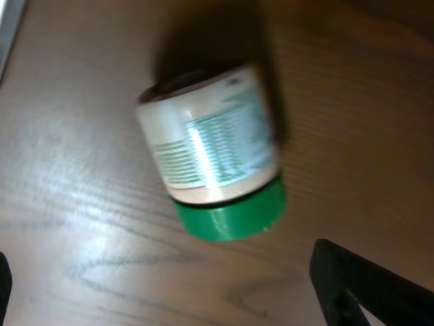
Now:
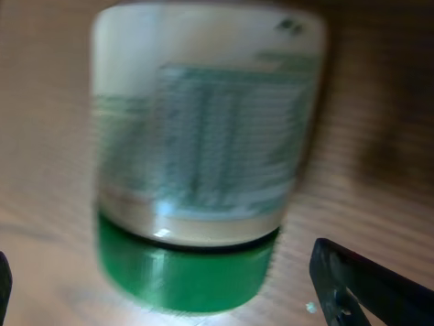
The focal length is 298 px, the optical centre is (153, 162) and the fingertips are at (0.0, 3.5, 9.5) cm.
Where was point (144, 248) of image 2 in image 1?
[210, 210]
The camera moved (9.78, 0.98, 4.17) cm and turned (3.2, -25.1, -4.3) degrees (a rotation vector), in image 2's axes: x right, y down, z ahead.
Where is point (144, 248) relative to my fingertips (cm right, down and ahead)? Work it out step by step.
Match in image 1: (210, 210)
Lens distortion: small
With the camera's turn undone = (210, 210) rotated by (-3.2, 25.1, 4.3) degrees = (365, 250)
Parallax in x = 365 - 144 = 221 px
Pixels from centre = 365 - 153 = 212 px
Depth = (focal length × move right - pixels from centre × move ahead) / parallax = (298 × 9.78 - 212 × 4.17) / 221 = (2914.44 - 884.04) / 221 = 2030.4 / 221 = 9.2 cm
Right of the camera = (x - centre x) × depth / focal length = (144 - 153) × 9.2 / 298 = -0.3 cm
Down from the camera = (y - centre y) × depth / focal length = (248 - 162) × 9.2 / 298 = 2.7 cm
From the fingertips = (right, down, depth) - fingertips = (-0.3, 2.7, 9.2) - (0.0, 3.5, 9.5) = (-0.3, -0.8, -0.3) cm
Between the fingers? yes
